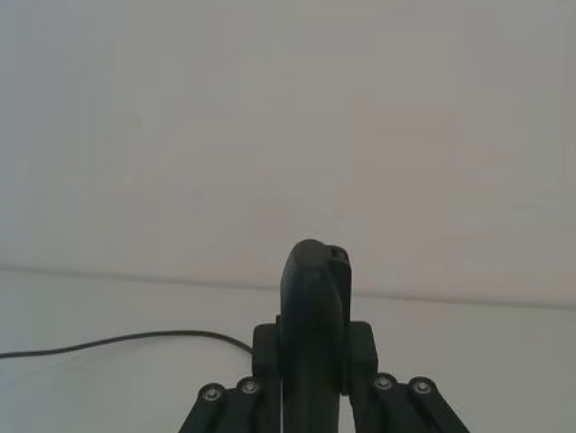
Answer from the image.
- point (575, 148) distance to camera: 43cm
- point (246, 196) depth estimate: 57cm
- greater camera distance (point (146, 406), point (340, 341)): Point (146, 406)
- point (340, 341) ↔ point (261, 249) distance: 44cm
